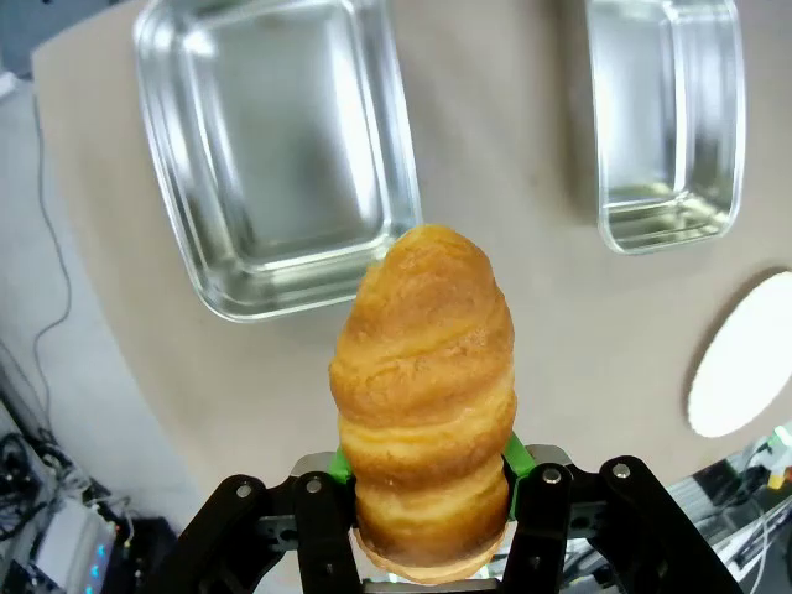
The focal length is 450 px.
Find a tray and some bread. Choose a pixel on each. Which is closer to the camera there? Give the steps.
Tray: pixel (274, 108), depth: about 24.5 cm
Bread: pixel (422, 368), depth: about 9.8 cm
Compare the depths: 9.8 < 24.5
Closer: bread
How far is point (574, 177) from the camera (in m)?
0.281
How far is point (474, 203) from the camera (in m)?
0.288
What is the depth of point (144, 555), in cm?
145.6
